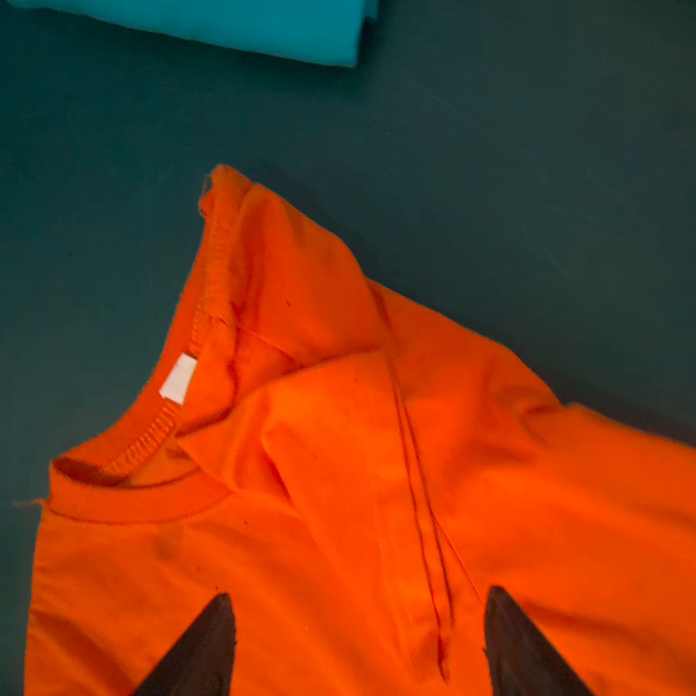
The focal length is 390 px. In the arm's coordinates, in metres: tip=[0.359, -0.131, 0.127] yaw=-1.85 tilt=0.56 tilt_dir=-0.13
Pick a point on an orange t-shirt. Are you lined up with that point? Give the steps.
Orange t-shirt: at (366, 474)
Where the gripper would land: (378, 477)
Error right in the picture ≈ -0.007 m
Error up in the picture ≈ 0.001 m
Picture right, in the arm's axes = (cos(yaw), sin(yaw)) = (cos(-1.85), sin(-1.85)) = (-0.276, -0.961)
Picture up, in the arm's axes = (-sin(yaw), cos(yaw)) = (0.961, -0.276)
Move = error right * picture right + error up * picture up = -0.007 * (-0.276, -0.961) + 0.001 * (0.961, -0.276) = (0.003, 0.006) m
Target = tip + move = (0.359, -0.131) + (0.003, 0.006) = (0.362, -0.125) m
Distance to move = sqrt(0.003^2 + 0.006^2) = 0.007 m
Lined up (within 0.02 m)? 0.007 < 0.02, so yes
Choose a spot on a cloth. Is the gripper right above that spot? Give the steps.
Cloth: at (304, 30)
Where the gripper would land: (378, 477)
Error right in the picture ≈ -0.037 m
Error up in the picture ≈ 0.232 m
Picture right, in the arm's axes = (cos(yaw), sin(yaw)) = (cos(-1.85), sin(-1.85)) = (-0.276, -0.961)
Picture up, in the arm's axes = (-sin(yaw), cos(yaw)) = (0.961, -0.276)
Move = error right * picture right + error up * picture up = -0.037 * (-0.276, -0.961) + 0.232 * (0.961, -0.276) = (0.233, -0.028) m
Target = tip + move = (0.359, -0.131) + (0.233, -0.028) = (0.592, -0.159) m
Distance to move = sqrt(0.233^2 + (-0.028)^2) = 0.235 m
Lined up (within 0.02 m)? 0.235 >= 0.02, so no
